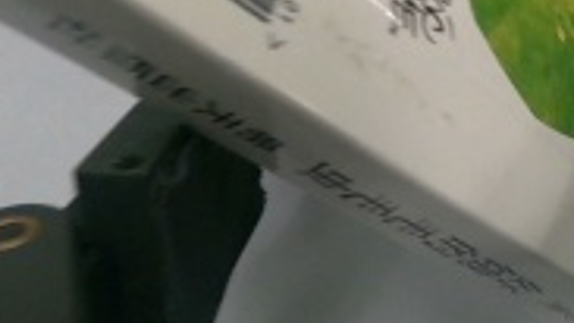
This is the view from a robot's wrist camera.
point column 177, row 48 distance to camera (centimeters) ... 5.8
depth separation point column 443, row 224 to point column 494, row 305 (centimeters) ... 5.6
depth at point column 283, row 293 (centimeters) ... 12.8
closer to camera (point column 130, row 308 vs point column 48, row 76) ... point column 130, row 308
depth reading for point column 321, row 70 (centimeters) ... 6.2
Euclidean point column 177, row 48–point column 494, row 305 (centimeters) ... 9.1
